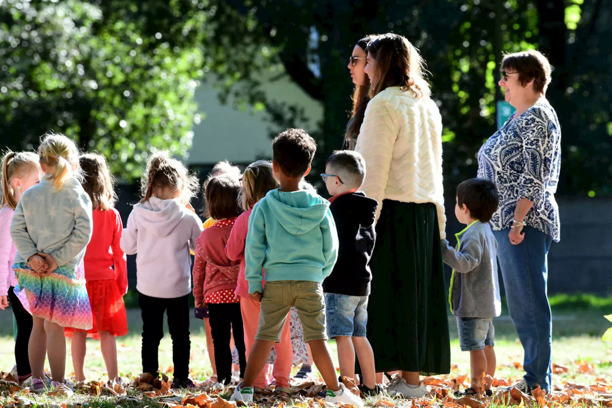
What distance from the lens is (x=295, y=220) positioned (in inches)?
354

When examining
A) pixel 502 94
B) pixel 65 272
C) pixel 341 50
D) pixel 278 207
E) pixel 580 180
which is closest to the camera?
pixel 278 207

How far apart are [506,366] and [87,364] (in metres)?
4.03

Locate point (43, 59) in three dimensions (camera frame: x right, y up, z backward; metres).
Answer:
(-5.95, 3.26, -35.79)

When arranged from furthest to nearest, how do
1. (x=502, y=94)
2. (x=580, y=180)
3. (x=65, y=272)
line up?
(x=580, y=180)
(x=502, y=94)
(x=65, y=272)

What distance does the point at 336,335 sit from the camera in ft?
31.8

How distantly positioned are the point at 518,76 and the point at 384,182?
1434 millimetres

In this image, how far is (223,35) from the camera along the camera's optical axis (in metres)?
39.9

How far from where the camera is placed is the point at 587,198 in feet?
103

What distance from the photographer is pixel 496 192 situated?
428 inches

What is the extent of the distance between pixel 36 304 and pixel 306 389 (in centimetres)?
188

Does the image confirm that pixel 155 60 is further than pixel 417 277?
Yes

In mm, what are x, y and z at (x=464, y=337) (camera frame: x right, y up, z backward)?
(1102, -927, -10952)

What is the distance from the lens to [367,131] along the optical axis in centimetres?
1016

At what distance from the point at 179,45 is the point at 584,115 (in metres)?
12.0

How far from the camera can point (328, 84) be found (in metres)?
30.2

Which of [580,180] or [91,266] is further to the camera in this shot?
[580,180]

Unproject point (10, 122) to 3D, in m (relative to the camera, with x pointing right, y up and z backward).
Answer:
(-6.48, 1.78, -34.60)

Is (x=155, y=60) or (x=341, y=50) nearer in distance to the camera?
(x=341, y=50)

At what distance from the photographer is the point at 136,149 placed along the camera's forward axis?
41974 millimetres

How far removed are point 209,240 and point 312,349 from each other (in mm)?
2119

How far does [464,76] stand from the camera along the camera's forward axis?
3262 cm

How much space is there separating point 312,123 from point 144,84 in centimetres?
1846
